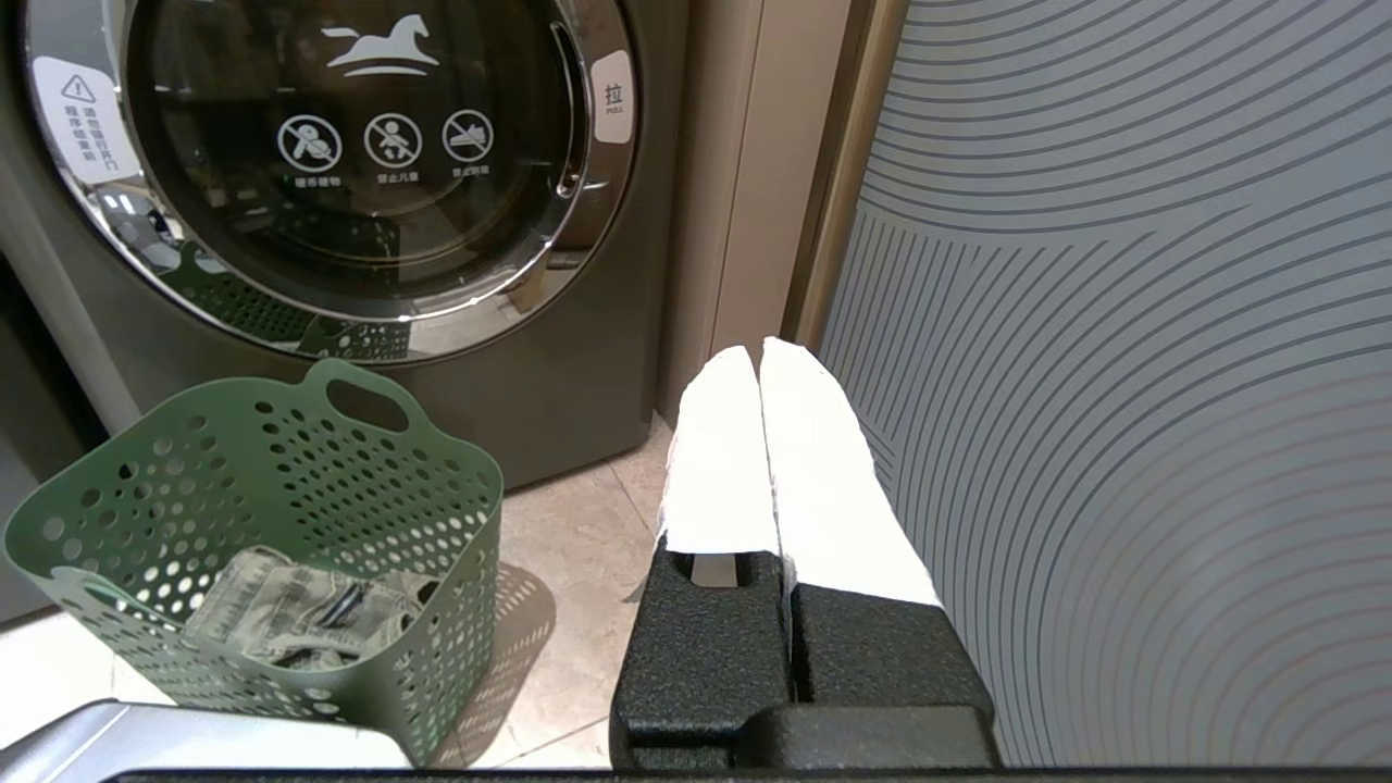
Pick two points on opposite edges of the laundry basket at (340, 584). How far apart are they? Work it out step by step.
Physical span ≈ 46.1 cm
Edge pixels: (134, 425), (476, 690)
Apparent span = √((476 − 134)² + (690 − 425)²) = 433 px
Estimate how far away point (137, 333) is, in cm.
71.5
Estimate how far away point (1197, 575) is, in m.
0.418
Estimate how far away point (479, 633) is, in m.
0.800
